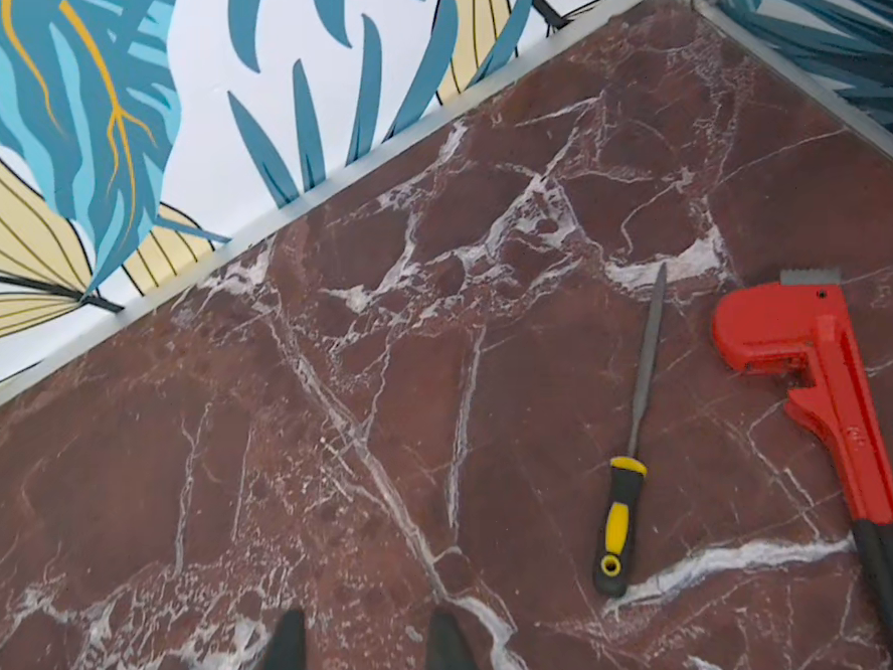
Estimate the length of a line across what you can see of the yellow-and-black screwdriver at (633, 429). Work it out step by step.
Actual size ≈ 16.9 cm
Opposite edges: (608, 595), (658, 270)
Size in pixels = √((658 − 608)² + (595 − 270)²) = 329 px
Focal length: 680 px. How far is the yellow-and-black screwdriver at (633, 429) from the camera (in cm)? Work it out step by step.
Distance = focal length × actual size / size in pixels = 680 × 16.9 / 329 = 34.9 cm
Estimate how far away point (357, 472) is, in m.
0.41
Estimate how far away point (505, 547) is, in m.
0.35
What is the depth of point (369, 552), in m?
0.38
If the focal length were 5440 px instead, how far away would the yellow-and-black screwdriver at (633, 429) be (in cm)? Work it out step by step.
Distance = focal length × actual size / size in pixels = 5440 × 16.9 / 329 = 279.4 cm
